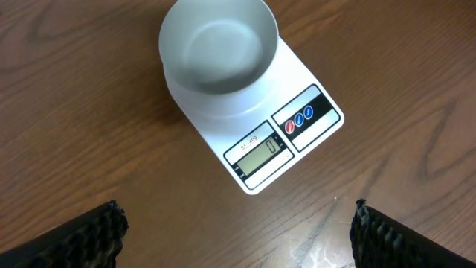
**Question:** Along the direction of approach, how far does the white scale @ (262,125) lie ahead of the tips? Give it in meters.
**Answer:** 0.19 meters.

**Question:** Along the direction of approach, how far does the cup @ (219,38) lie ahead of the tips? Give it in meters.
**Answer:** 0.23 meters.

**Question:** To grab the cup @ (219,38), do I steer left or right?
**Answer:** Left.

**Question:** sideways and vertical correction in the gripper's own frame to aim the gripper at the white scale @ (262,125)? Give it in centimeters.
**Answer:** Right 3 centimeters / down 4 centimeters.

